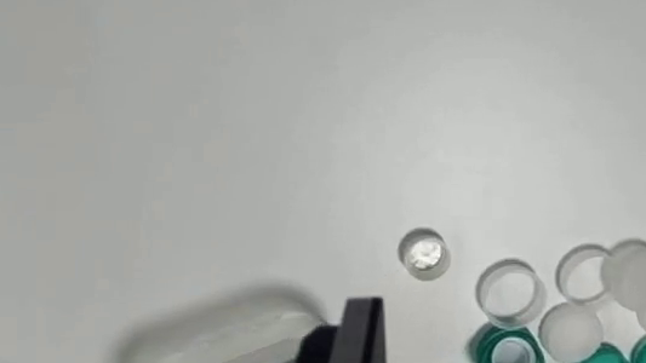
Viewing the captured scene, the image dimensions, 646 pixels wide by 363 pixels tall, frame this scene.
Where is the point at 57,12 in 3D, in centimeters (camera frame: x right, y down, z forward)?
(-12.2, -7.9, 42.1)

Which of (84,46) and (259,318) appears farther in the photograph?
(259,318)

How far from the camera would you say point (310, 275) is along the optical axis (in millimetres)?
477

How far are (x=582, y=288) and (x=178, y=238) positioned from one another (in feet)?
0.794

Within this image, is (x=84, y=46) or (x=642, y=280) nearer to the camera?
(x=84, y=46)

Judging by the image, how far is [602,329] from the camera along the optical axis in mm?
507

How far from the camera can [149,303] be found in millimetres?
472

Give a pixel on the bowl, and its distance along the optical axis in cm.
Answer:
[219, 355], 48.7 cm

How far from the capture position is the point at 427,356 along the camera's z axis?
501 mm

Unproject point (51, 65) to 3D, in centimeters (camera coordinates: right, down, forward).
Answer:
(-12.8, -5.5, 42.8)

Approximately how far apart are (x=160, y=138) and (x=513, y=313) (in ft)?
0.755

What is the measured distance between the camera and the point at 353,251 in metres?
0.474

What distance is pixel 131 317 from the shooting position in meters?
0.474

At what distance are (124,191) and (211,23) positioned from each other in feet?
0.324

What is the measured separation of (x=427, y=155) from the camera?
460 mm

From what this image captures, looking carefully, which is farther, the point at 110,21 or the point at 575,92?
the point at 575,92

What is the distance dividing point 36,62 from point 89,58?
2.3 cm

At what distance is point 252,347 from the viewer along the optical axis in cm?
48.7
